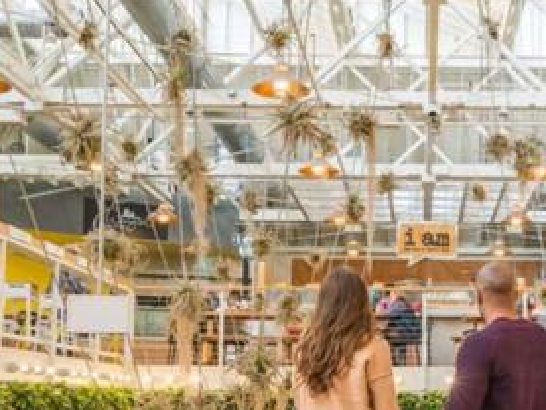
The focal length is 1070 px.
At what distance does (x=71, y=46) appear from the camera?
15.7 metres

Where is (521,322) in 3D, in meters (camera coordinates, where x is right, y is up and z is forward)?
(0.72, -0.34, 2.99)

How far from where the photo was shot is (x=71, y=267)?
10.7 metres

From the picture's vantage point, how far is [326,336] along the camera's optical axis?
3.06 metres

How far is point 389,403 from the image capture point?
3019mm

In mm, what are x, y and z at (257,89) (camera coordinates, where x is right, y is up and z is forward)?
(-102, 1155, 11183)

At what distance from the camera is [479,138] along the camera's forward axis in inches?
782

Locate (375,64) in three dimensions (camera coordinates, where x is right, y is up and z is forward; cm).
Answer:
(167, 218, 1686)

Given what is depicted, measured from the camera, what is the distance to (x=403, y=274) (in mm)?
23047

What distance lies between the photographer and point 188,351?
9316mm

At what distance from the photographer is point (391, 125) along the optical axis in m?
16.8

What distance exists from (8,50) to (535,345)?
1364 centimetres

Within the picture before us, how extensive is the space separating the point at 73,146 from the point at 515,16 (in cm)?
772

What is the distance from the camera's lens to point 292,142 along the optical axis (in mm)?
11396

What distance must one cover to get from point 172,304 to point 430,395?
408cm

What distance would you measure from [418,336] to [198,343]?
338cm
